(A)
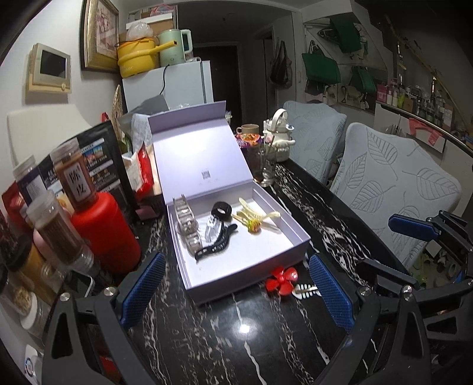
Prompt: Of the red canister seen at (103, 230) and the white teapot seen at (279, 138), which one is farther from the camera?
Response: white teapot

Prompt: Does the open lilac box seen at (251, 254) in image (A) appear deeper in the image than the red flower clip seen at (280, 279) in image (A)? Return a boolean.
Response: True

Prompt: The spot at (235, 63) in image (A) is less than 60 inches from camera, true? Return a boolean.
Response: False

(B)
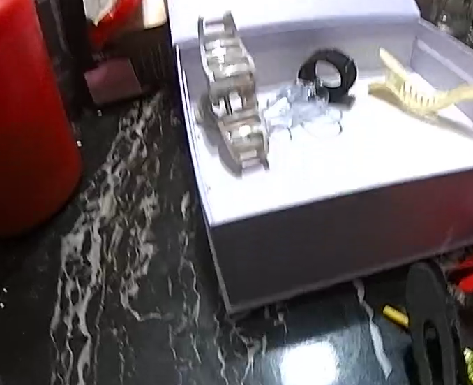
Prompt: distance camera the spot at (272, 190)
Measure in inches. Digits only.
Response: 10.5

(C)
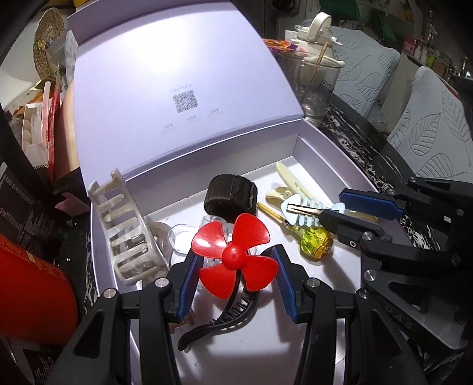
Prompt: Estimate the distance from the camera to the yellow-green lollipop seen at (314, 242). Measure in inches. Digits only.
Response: 5.2

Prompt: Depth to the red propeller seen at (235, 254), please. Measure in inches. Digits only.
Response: 4.0

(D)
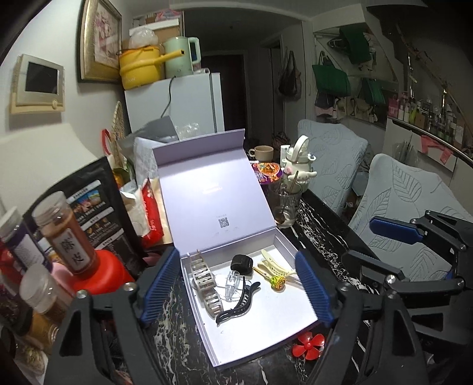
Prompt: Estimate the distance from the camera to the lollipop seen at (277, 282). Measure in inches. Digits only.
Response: 12.4

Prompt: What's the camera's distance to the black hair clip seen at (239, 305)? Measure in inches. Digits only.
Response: 11.3

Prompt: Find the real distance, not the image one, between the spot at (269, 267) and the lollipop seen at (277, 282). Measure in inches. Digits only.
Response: 1.9

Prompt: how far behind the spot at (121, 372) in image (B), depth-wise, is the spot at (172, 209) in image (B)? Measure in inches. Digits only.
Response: 3.3

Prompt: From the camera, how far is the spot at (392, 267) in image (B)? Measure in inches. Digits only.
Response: 8.3

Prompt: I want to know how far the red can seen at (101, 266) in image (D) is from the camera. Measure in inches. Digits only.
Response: 7.9

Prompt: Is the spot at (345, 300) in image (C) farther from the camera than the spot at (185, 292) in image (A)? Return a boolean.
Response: False

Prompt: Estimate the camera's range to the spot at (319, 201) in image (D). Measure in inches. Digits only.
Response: 22.5

